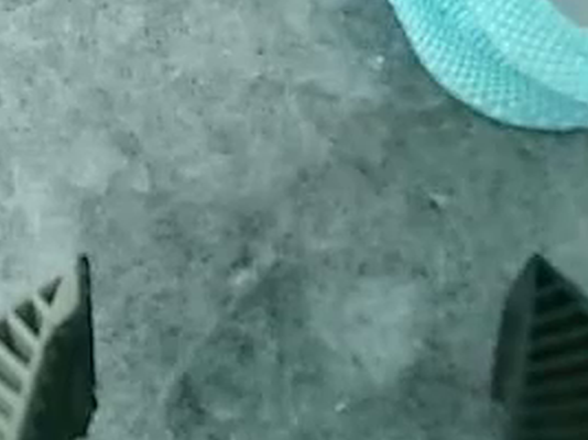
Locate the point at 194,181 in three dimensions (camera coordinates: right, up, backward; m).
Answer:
(-0.016, 0.006, -0.158)

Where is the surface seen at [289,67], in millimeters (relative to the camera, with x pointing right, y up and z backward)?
(-1, 25, -162)

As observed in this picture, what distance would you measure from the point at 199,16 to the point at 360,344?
0.059 metres

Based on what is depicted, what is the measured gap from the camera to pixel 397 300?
6.07 inches

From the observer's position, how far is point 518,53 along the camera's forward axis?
147 millimetres

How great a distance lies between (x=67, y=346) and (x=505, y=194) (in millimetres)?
75

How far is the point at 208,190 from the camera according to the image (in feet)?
0.519

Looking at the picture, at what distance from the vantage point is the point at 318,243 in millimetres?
156

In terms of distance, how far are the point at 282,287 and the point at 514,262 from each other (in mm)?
35

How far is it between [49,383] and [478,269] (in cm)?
7.4

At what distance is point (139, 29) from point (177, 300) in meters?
0.046

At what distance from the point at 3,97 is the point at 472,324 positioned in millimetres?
83

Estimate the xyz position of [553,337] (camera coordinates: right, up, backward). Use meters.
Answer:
(0.030, -0.013, -0.121)

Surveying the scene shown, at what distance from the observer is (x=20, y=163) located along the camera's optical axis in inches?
6.27

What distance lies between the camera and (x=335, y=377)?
0.500 feet

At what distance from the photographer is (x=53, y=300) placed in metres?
0.121

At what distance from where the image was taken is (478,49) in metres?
0.157

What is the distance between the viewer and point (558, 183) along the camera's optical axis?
0.157m
